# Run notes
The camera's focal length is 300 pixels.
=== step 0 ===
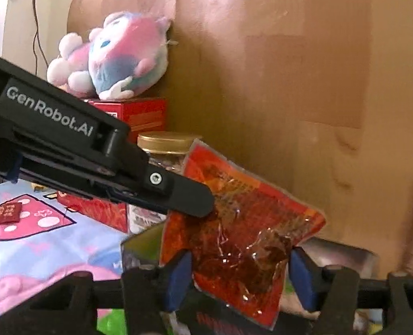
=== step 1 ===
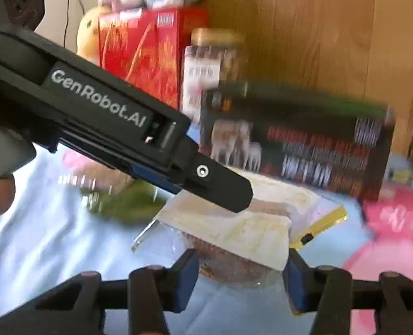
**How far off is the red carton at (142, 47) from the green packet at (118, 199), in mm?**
352 millimeters

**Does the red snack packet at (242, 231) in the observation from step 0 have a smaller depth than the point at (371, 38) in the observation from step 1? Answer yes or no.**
Yes

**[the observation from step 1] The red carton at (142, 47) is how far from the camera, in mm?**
500 millimeters

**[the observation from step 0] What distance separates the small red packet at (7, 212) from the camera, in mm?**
449 millimeters

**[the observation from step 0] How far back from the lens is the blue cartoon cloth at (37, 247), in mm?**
368 millimeters

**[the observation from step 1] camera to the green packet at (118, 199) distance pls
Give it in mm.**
248 millimeters

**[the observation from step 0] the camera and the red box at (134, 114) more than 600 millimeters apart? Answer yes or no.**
No

